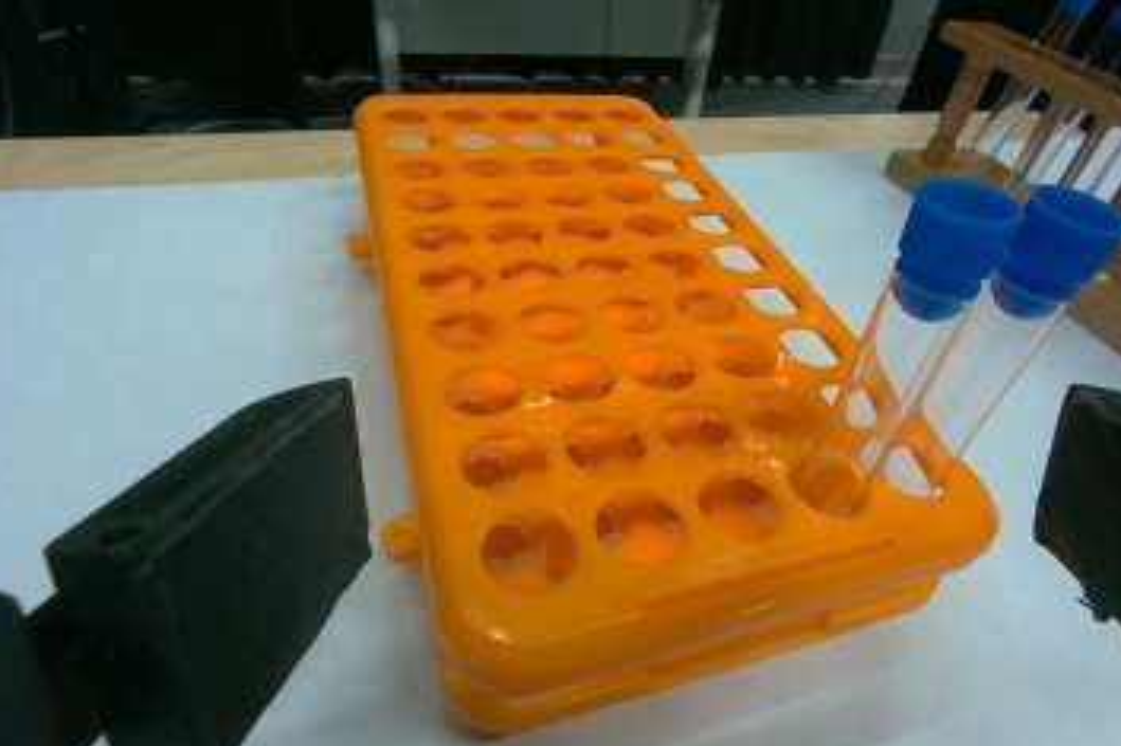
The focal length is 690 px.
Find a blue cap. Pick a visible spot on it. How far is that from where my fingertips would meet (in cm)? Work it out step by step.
Where the fingertips would meet: at (694, 428), depth ≈ 11.4 cm
Blue cap: at (963, 217), depth ≈ 10.5 cm
Ahead = object depth - fingertip depth = 10.5 - 11.4 = -0.9 cm
Right of the fingertips ≈ 4.0 cm
Down from the fingertips ≈ -3.3 cm
Distance = sqrt(ahead^2 + right^2 + down^2) = sqrt((-0.9)^2 + 4.0^2 + (-3.3)^2) = 5.3 cm
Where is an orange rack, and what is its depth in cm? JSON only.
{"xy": [624, 350], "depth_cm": 17.8}
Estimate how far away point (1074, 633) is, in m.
0.191
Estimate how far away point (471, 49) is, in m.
1.567
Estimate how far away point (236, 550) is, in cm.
6.3
